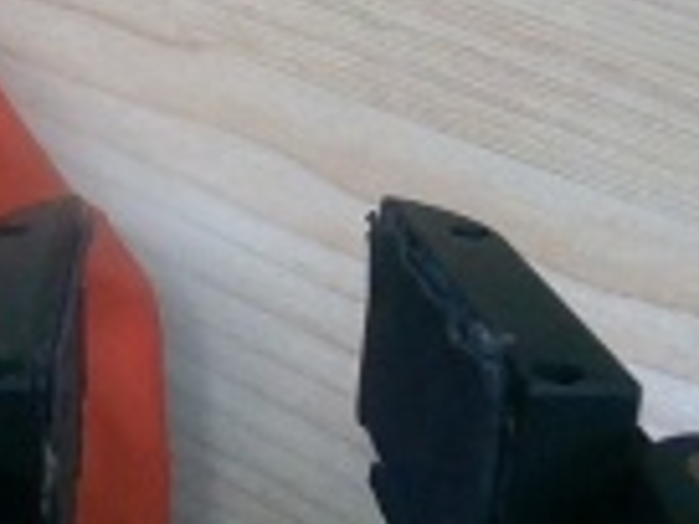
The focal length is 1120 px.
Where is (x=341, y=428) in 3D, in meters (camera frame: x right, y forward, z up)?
(-0.002, 0.182, -0.027)

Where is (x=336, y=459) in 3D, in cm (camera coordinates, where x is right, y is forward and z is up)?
(-0.3, 18.0, -3.1)

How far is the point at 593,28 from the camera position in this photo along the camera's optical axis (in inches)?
9.10

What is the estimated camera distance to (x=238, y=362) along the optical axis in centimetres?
18.5

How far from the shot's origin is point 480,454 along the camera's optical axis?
0.263 ft

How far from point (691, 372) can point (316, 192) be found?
68 millimetres

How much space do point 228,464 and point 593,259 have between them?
7.5 centimetres

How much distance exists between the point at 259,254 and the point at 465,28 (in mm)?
66

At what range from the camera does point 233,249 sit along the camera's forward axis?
0.639ft

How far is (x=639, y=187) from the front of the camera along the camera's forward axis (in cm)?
21.5

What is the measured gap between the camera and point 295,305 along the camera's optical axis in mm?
192

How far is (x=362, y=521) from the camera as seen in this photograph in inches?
6.95

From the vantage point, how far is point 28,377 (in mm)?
74

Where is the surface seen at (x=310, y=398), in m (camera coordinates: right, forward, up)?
(-0.007, 0.184, -0.022)

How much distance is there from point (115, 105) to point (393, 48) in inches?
2.17

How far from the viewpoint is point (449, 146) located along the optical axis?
213mm

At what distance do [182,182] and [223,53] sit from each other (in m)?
0.03

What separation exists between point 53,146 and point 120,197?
0.054 feet
